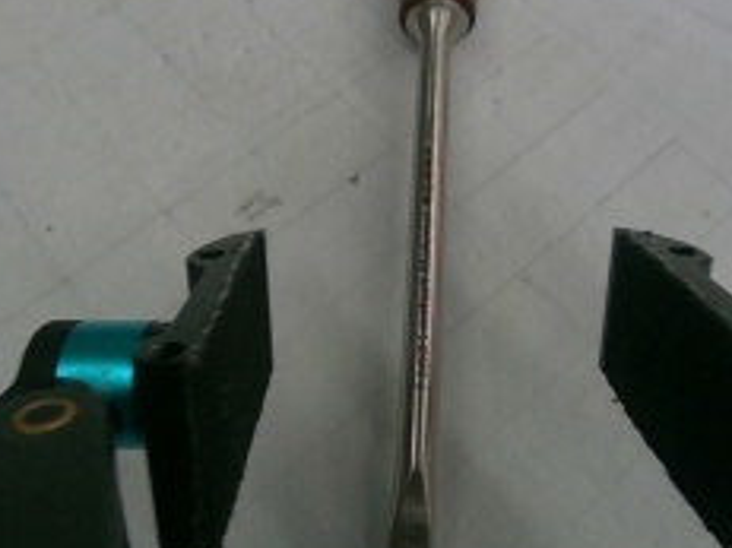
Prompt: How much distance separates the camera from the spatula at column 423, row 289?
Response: Estimated at 5.0 inches.

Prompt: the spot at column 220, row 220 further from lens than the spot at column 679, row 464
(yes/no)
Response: yes

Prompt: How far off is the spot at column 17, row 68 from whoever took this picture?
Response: 6.3 inches, roughly.

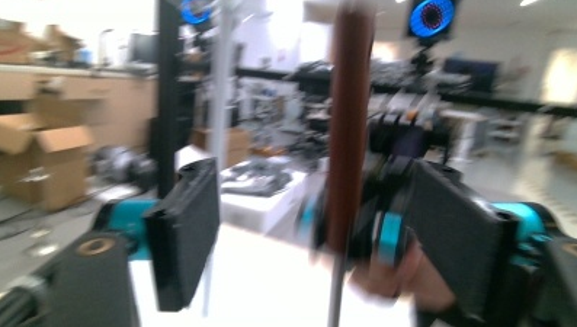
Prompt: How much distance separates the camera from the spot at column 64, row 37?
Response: Estimated at 99.3 inches.

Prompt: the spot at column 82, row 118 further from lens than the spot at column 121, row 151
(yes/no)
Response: no

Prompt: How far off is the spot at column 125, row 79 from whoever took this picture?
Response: 108.9 inches, roughly.

